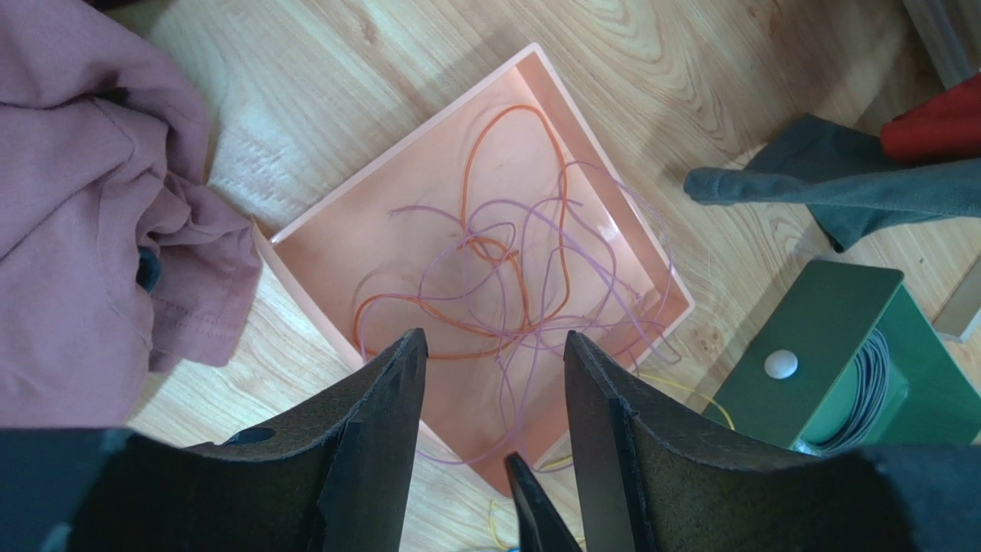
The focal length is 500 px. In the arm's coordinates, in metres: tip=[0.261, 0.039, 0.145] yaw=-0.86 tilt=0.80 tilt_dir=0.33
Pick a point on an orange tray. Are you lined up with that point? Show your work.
Orange tray: pixel (352, 251)
Going straight down, the gripper lands at: (410, 282)
Error right in the picture ≈ -0.030 m
Error up in the picture ≈ 0.018 m
Picture right, in the arm's axes = (cos(yaw), sin(yaw)) = (cos(-0.86), sin(-0.86)) = (0.652, -0.758)
Picture up, in the arm's axes = (-sin(yaw), cos(yaw)) = (0.758, 0.652)
Move = error right * picture right + error up * picture up = -0.030 * (0.652, -0.758) + 0.018 * (0.758, 0.652) = (-0.006, 0.034) m
Goal = tip + move = (0.261, 0.039) + (-0.006, 0.034) = (0.255, 0.073) m
Length of the move = sqrt((-0.006)^2 + 0.034^2) = 0.035 m
Lined up (within 0.02 m)? 0.035 >= 0.02, so no
